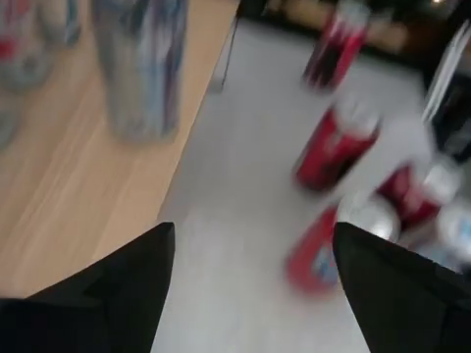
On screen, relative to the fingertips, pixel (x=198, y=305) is lower.
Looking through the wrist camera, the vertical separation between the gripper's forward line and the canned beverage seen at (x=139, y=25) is 75mm up.
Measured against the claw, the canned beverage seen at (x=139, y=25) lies left.
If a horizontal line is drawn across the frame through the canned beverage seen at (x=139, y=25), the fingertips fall below it.
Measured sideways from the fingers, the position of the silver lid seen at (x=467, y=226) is 198mm right.
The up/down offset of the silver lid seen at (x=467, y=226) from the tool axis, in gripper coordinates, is 74mm down.
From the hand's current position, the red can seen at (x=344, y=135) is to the right.
